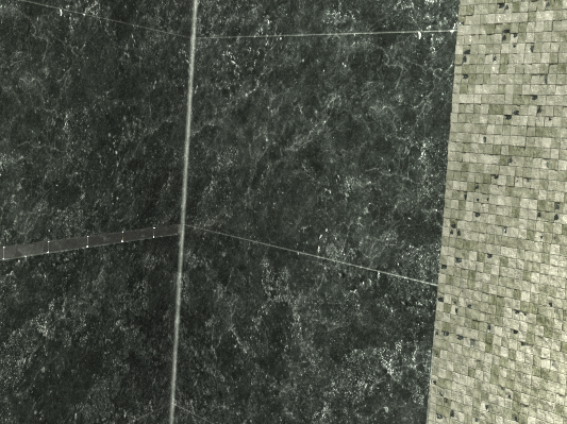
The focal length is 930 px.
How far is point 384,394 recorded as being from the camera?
7.00 feet

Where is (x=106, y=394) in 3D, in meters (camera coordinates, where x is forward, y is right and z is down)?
(2.56, -0.47, 0.49)

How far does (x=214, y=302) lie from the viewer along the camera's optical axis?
2688 mm

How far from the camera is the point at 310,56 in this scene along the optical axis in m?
2.34

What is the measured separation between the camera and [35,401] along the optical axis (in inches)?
90.5

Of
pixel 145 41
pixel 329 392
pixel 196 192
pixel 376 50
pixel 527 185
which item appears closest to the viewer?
pixel 527 185

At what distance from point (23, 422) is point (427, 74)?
4.10ft

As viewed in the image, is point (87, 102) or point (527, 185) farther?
point (87, 102)

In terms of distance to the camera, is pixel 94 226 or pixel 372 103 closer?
pixel 372 103

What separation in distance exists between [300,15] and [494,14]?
2.10 feet

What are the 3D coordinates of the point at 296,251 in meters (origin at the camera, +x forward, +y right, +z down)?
(2.39, 0.03, 0.10)

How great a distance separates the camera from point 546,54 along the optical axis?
5.79 ft

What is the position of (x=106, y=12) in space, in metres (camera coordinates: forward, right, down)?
(2.39, -0.44, -0.50)

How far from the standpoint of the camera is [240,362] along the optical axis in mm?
2585

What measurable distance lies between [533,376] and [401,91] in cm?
70

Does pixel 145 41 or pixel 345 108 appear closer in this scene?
pixel 345 108

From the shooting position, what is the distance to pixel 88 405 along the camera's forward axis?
249 centimetres

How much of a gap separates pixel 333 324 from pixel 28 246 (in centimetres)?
74

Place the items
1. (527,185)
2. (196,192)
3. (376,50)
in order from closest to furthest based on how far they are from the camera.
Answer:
(527,185) → (376,50) → (196,192)

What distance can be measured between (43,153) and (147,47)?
1.61 feet

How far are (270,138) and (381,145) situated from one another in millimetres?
423

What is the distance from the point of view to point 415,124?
80.8 inches

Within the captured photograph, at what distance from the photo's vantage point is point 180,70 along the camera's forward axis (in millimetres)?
2722
